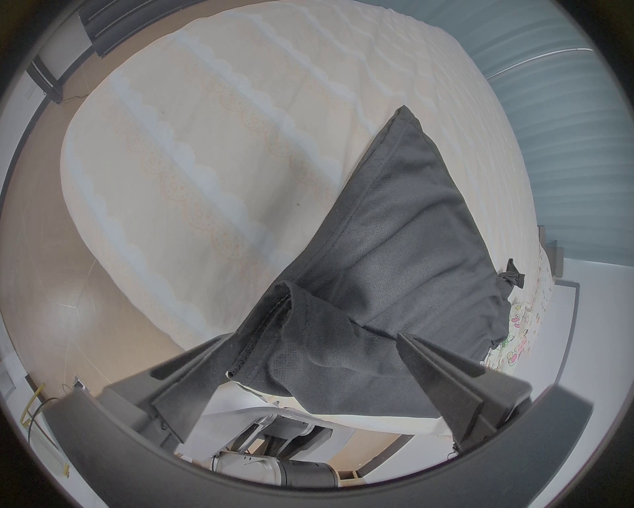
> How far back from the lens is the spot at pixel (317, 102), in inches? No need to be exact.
Its depth is about 5 in.
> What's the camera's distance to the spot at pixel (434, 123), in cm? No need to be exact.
I'd estimate 17 cm.
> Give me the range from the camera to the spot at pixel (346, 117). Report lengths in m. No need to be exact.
About 0.13 m.
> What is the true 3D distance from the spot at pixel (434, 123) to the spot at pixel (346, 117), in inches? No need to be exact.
Approximately 6 in.
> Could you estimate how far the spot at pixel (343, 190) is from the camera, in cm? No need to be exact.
Approximately 13 cm.
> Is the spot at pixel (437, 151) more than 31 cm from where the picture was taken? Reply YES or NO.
NO
